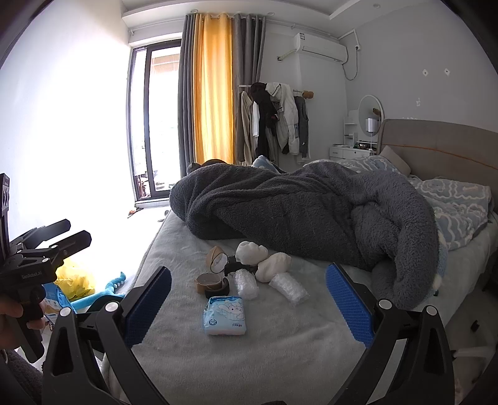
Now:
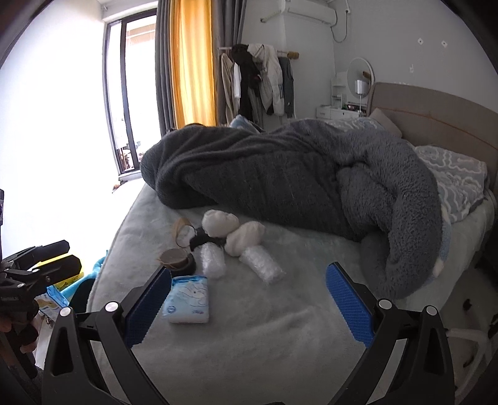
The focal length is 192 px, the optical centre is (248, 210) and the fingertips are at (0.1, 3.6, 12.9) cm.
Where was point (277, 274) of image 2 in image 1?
[303, 296]
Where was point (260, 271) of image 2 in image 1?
[288, 293]
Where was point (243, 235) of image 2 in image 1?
[273, 264]
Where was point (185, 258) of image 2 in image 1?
[220, 281]
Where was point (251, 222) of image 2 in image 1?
[280, 253]
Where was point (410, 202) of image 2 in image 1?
[411, 231]
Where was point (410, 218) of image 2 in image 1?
[411, 243]
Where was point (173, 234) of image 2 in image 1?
[208, 260]
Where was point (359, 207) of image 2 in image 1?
[371, 239]
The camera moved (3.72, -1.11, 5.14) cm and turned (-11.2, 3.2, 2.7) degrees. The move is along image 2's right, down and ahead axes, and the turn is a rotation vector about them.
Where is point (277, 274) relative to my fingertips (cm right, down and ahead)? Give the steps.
Same point in image 1: (303, 296)
Lens distortion: too large to triangulate
Depth by eye ≈ 25.1 cm
Right of the camera ≈ 4.0 cm
Down from the camera ≈ 8.9 cm
Offset = (right, down, depth) - fingertips = (4.0, 8.9, 25.1) - (0.1, 3.6, 12.9) = (3.9, 5.3, 12.2) cm
Is that point where the fingertips would close? no
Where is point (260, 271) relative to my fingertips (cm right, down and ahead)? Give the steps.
Same point in image 1: (288, 293)
Lens distortion: too large to triangulate
Depth by eye ≈ 26.3 cm
Right of the camera ≈ 1.7 cm
Down from the camera ≈ 8.7 cm
Offset = (right, down, depth) - fingertips = (1.7, 8.7, 26.3) - (0.1, 3.6, 12.9) = (1.6, 5.1, 13.4) cm
Is that point where the fingertips would close? no
